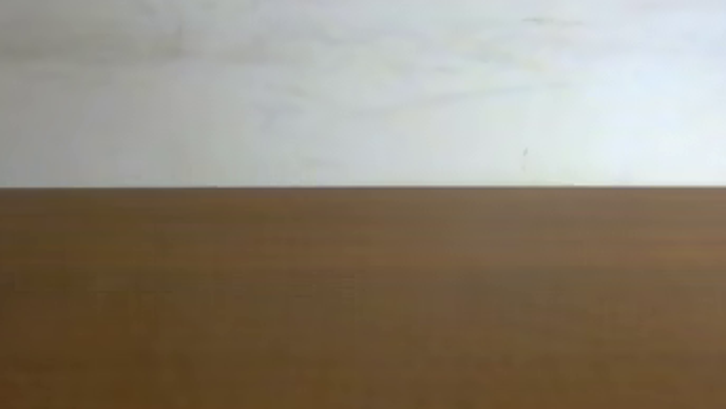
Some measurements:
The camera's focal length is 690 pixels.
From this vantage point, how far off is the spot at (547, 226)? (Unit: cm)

About 55.4cm.

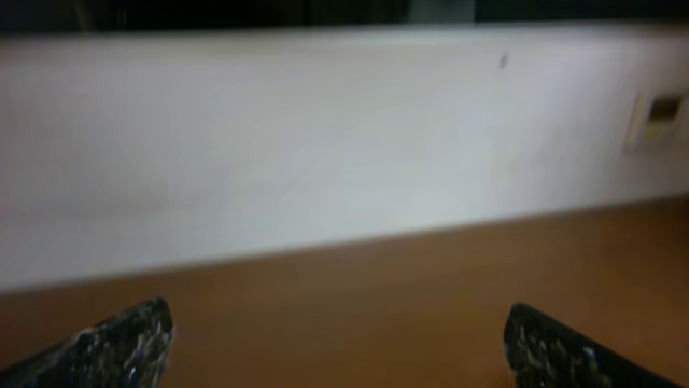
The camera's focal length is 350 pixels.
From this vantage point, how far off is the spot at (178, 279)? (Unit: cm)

About 59.5cm.

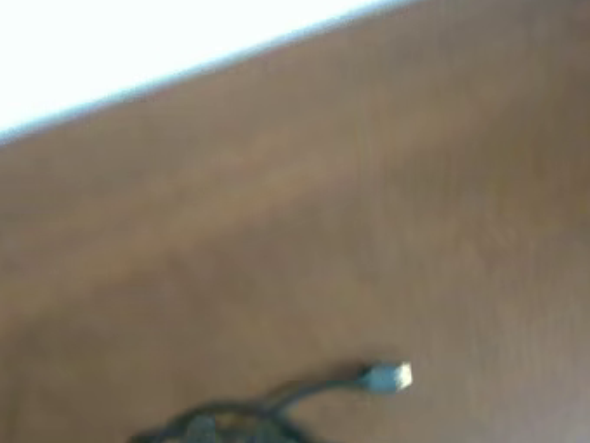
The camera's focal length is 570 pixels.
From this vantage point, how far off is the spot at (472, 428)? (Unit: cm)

About 34.0cm.

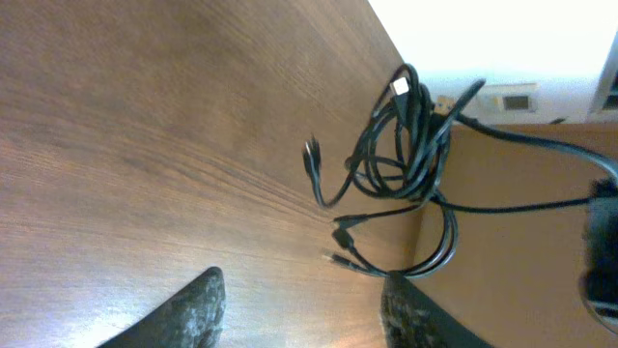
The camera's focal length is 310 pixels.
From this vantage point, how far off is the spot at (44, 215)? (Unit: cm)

About 23.8cm.

